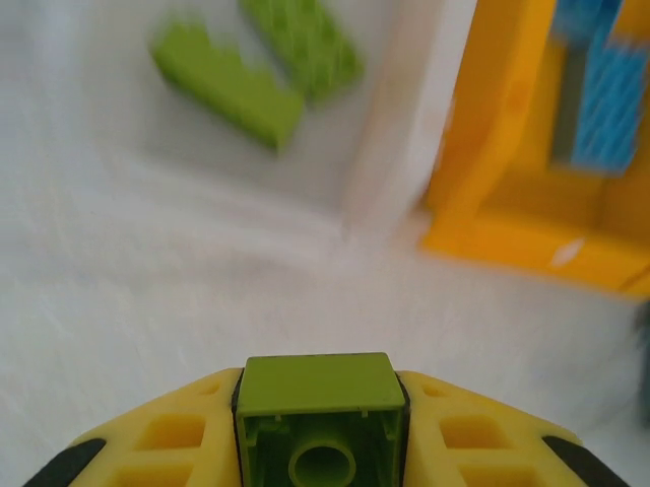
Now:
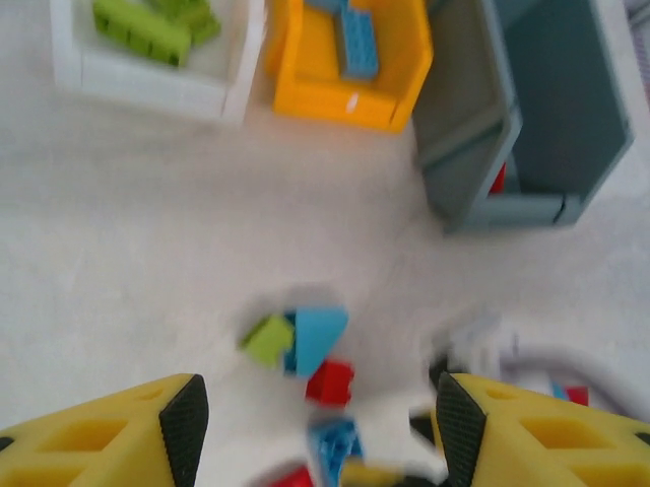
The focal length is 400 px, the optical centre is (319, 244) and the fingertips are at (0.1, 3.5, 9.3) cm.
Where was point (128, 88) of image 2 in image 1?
[180, 216]
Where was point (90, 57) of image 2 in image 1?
[124, 163]
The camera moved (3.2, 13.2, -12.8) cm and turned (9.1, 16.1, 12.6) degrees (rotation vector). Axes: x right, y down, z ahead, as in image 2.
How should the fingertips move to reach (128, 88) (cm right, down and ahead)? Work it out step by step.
Match in image 1: (180, 216)
Lens distortion: small
With the camera's turn undone = (180, 216) rotated by (-9.1, -16.1, -12.6) degrees = (39, 330)
Disparity in y = 330 − 88 = 242 px
Pixels from centre = 330 − 244 = 86 px
Depth = (focal length × move down − pixels from centre × move ahead) / disparity = (400 × 13.2 − 86 × (-12.8)) / 242 = (5280 − (-1100.8)) / 242 = 6380.8 / 242 = 26.4 cm
Right of the camera = (x − centre x) × depth / focal length = (128 − 319) × 26.4 / 400 = -12.6 cm
Down from the camera = (y − centre y) × depth / focal length = (88 − 244) × 26.4 / 400 = -10.3 cm
Offset = (right, down, depth) − fingertips = (-12.6, -10.3, 26.4) − (0.1, 3.5, 9.3) = (-12.7, -13.8, 17.1) cm
Between the fingers? no
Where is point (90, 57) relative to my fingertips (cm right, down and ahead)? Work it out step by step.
Match in image 1: (124, 163)
Lens distortion: small
With the camera's turn undone = (124, 163) rotated by (-9.1, -16.1, -12.6) degrees = (-47, 284)
Disparity in y = 284 − 57 = 227 px
Pixels from centre = 284 − 244 = 40 px
Depth = (focal length × move down − pixels from centre × move ahead) / disparity = (400 × 13.2 − 40 × (-12.8)) / 227 = (5280 − (-512)) / 227 = 5792 / 227 = 25.5 cm
Right of the camera ≈ -14.8 cm
Down from the camera ≈ -12.1 cm
Offset = (right, down, depth) − fingertips = (-14.8, -12.1, 25.5) − (0.1, 3.5, 9.3) = (-14.9, -15.6, 16.2) cm
Between the fingers? no
